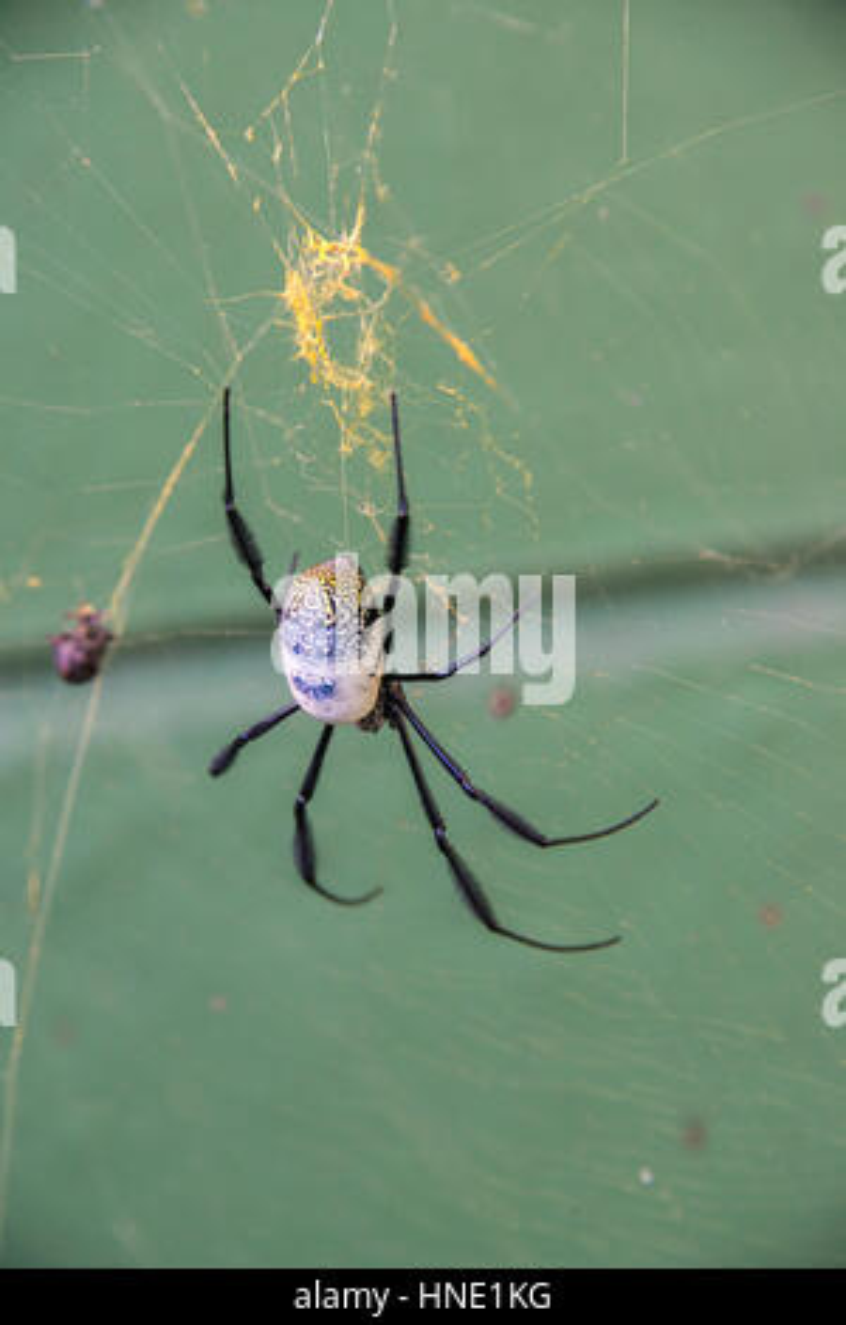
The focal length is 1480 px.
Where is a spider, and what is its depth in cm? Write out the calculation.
Pixel: (368, 694)
Edge pixels: (227, 390), (520, 943)
Size in pixels = sqrt((520 - 227)^2 + (943 - 390)^2) = 626 px
Real size: about 8.5 cm
Distance from the camera = focal length * real size / size in pixels = 1480 * 8.5 / 626 = 20.1 cm
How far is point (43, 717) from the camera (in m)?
0.281
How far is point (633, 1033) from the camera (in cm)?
25.5
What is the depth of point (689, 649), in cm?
24.6
